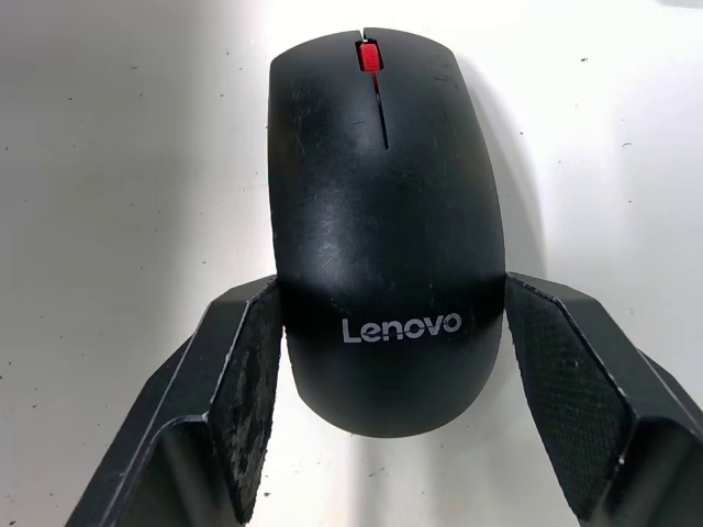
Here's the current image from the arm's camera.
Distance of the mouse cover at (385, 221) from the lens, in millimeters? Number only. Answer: 90
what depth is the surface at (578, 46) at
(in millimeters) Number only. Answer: 146
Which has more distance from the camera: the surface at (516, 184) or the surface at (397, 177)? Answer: surface at (516, 184)
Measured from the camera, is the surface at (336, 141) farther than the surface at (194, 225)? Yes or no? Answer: No.
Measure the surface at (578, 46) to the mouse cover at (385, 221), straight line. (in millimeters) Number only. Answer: 110
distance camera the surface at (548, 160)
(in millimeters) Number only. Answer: 136
